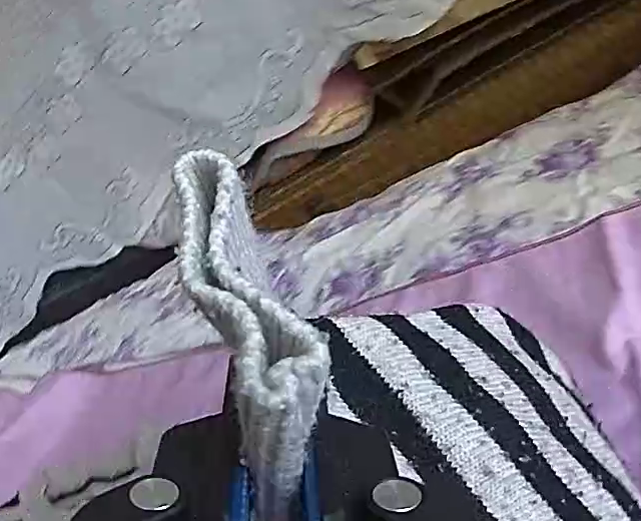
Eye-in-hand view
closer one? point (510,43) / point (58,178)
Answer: Point (510,43) sits closer.
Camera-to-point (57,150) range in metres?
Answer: Around 0.606 m.
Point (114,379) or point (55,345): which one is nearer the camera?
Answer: Closer: point (114,379)
